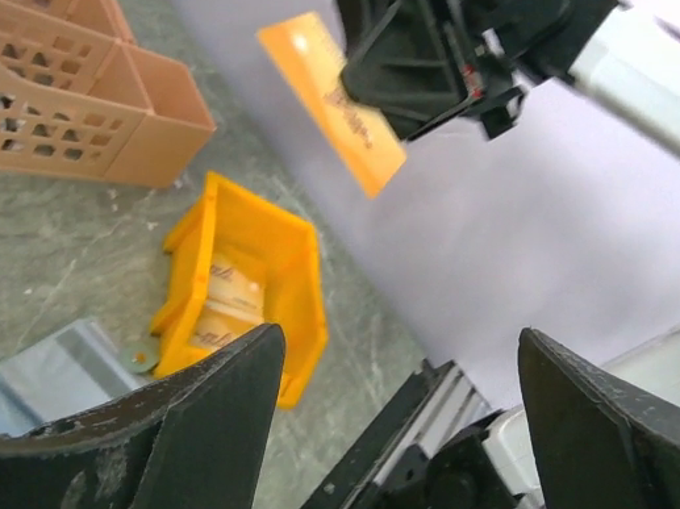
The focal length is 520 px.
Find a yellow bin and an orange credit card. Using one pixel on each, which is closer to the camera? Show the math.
Yellow bin: at (232, 221), depth ≈ 48.4 cm
Orange credit card: at (299, 44), depth ≈ 23.1 cm
Depths: 23.1 < 48.4
Answer: orange credit card
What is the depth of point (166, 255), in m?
0.463
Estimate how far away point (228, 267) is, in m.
0.489
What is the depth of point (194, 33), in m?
0.756
